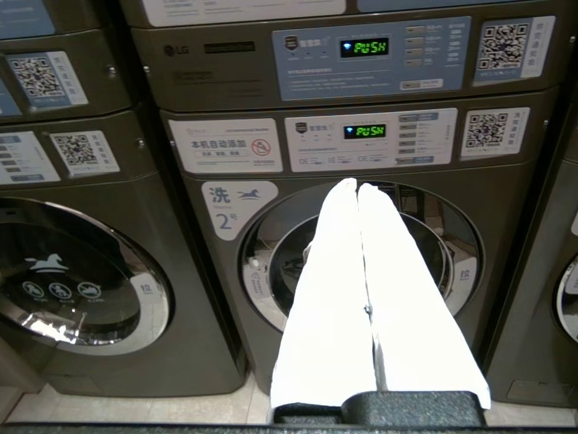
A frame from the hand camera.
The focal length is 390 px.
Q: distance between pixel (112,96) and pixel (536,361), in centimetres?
116.4 cm
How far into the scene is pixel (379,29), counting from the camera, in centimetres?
55.0 cm
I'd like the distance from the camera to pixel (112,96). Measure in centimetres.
70.0 cm
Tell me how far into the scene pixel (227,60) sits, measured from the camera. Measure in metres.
0.605 m
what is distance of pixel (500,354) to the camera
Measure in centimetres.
103.5 cm
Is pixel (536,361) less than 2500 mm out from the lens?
Yes
